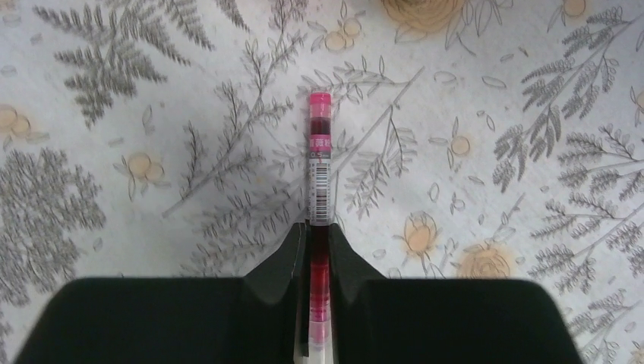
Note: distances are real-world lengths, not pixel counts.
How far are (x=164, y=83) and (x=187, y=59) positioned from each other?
1.5cm

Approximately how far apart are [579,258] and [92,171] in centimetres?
23.9

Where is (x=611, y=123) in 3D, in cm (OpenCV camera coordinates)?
(14.5, -3.1, 16.2)

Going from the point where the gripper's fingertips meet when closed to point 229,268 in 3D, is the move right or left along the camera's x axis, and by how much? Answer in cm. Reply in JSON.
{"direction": "left", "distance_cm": 4.1}

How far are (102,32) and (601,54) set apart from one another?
236 mm

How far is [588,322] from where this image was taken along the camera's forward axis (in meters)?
0.17

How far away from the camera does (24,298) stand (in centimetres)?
14.5

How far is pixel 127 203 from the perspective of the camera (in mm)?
146

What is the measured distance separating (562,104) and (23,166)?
0.25 meters

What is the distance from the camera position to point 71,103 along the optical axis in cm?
14.3

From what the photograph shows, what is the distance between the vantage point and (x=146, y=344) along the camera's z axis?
1.18 inches

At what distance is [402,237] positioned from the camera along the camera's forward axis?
0.514 feet

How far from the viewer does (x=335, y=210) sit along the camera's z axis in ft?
0.50

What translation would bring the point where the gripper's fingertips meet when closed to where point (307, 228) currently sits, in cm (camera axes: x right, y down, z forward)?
(-0.4, -0.1, -1.4)

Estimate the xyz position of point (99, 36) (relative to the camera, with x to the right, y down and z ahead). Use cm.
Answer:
(-9.9, -6.6, 14.2)

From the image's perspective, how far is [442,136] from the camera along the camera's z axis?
0.16 metres

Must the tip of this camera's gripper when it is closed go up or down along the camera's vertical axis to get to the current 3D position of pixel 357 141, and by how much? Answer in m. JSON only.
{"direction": "up", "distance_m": 0.039}

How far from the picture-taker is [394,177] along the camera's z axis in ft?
0.51

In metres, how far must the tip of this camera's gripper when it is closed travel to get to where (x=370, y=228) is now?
0.03

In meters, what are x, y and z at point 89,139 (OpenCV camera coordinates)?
(-0.104, -0.021, 0.144)

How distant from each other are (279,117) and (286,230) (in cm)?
5.2

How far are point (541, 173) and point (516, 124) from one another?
0.090 ft
